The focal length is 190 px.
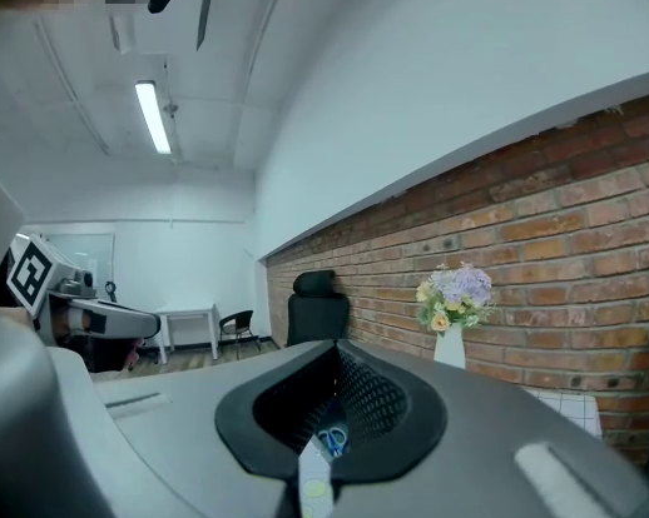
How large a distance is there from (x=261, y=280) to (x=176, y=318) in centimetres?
153.2

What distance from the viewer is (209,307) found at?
2595 mm

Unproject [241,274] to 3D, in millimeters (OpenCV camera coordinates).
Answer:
(-1404, 271, 3057)

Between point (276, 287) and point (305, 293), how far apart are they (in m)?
1.409

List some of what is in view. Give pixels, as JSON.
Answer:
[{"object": "scissors", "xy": [335, 441]}]

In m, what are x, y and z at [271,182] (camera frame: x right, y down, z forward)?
(-0.637, -0.906, 2.094)

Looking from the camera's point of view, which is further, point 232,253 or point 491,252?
point 232,253

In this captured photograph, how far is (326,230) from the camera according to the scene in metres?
1.265

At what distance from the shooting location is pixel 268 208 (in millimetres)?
2193

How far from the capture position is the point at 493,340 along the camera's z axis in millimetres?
414

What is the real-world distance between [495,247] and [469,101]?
0.399m

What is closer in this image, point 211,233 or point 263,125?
point 263,125

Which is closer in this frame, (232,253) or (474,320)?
(474,320)

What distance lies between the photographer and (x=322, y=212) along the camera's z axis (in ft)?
3.304

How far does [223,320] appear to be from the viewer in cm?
240.3

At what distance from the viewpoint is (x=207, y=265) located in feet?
9.307

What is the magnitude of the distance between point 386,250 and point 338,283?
43.3 cm

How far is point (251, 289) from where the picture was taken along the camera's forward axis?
309.8 centimetres
